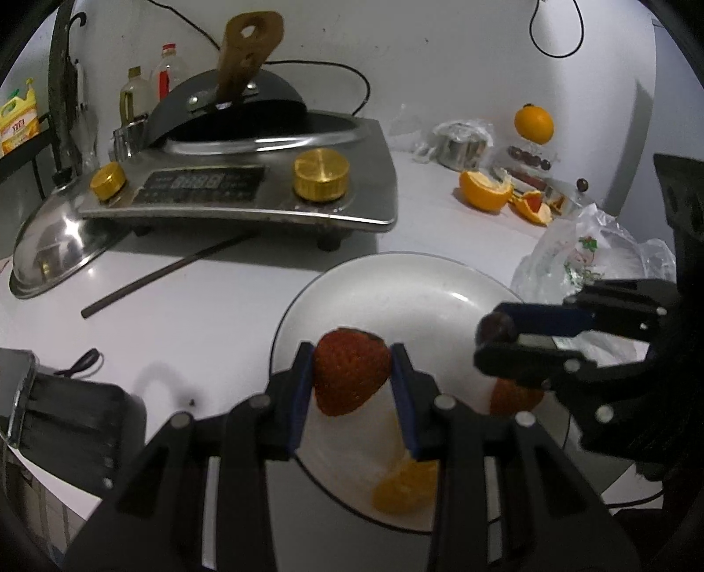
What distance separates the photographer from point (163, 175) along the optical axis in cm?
19.0

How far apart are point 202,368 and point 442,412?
14.4cm

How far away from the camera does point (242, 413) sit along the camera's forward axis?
0.070 metres

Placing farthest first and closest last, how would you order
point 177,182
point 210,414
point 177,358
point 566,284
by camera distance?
point 566,284, point 177,182, point 177,358, point 210,414

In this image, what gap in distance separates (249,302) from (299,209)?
78mm

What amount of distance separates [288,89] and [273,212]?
1.041ft

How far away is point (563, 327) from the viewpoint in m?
0.111

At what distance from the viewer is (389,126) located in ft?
1.795

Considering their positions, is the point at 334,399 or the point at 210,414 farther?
the point at 210,414

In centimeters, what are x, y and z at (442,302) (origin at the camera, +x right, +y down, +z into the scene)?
(7.0, 1.4, 19.8)

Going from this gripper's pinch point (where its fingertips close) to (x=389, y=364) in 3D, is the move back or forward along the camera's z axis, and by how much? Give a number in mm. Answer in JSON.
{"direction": "back", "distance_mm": 22}

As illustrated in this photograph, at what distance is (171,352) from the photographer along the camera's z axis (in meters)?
0.151

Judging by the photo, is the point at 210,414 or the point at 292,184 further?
the point at 292,184

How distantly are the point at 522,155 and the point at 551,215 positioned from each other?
18.3cm

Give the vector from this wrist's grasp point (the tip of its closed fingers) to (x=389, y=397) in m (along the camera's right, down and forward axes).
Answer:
(0.022, 0.029, 0.010)

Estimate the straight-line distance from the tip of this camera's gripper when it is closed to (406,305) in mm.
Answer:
78

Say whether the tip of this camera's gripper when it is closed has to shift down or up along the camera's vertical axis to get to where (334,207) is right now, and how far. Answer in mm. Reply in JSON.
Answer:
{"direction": "up", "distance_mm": 87}

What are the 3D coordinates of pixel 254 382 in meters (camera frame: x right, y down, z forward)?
(-0.057, 0.059, 0.148)

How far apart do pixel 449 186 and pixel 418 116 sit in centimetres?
23.8

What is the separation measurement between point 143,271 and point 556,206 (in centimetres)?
63.3

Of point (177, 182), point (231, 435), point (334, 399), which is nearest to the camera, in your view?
point (231, 435)

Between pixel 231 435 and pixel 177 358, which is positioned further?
pixel 177 358

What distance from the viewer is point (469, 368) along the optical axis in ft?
0.527

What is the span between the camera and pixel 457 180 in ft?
1.547

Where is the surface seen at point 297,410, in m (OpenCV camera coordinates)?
(-0.017, 0.041, 0.079)

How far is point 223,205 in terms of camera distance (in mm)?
174

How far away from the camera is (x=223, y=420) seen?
2.70 inches
